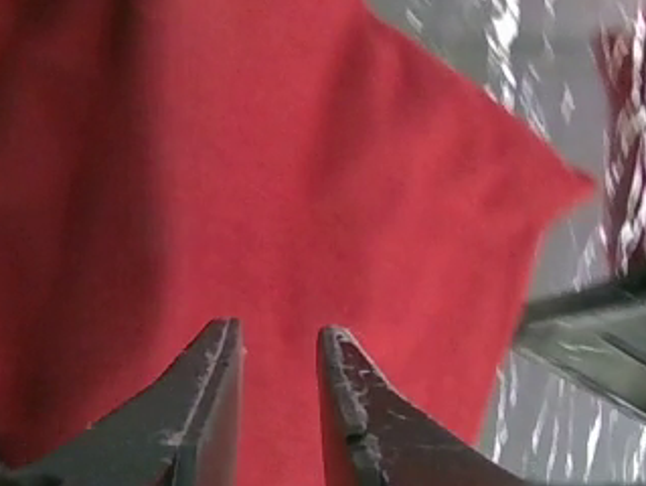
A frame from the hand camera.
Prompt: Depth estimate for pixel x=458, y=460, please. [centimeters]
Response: 8.4 cm

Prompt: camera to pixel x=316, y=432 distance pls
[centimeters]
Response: 24.2 cm

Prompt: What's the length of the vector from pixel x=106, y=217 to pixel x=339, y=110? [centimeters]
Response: 8.2 cm

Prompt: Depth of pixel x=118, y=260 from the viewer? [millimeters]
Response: 172 mm

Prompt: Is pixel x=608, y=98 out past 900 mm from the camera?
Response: no

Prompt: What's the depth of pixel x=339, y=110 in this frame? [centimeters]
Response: 22.7 cm

